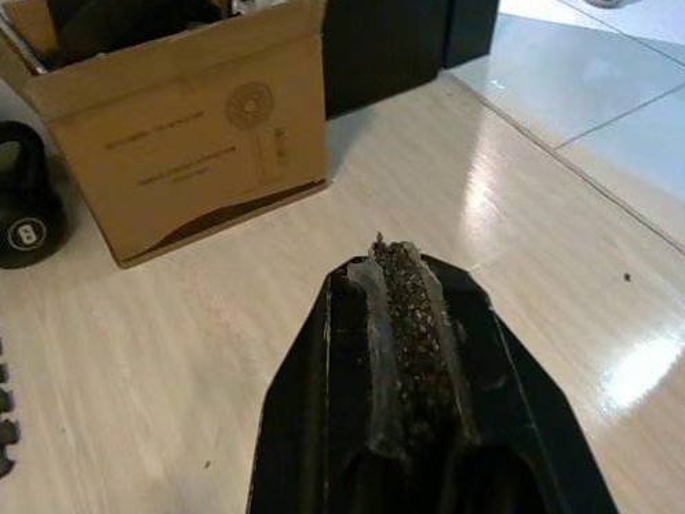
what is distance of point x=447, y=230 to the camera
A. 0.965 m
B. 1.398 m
A
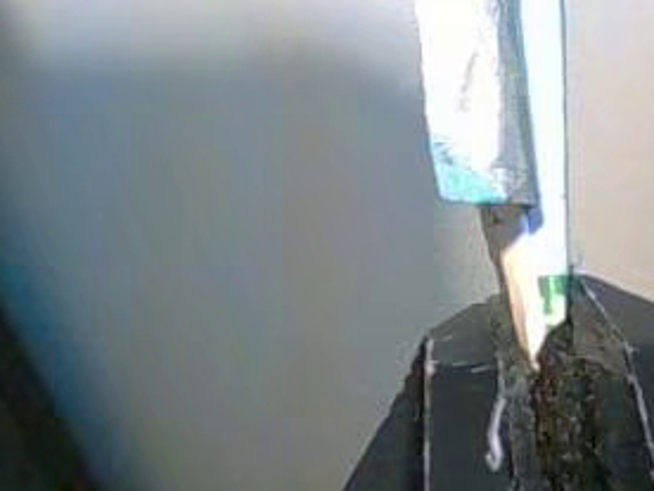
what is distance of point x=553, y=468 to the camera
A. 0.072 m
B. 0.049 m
A
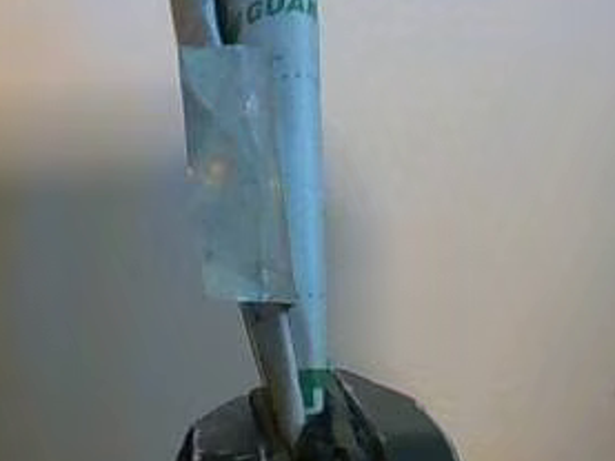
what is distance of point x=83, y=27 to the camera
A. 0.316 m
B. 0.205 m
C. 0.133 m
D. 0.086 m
A
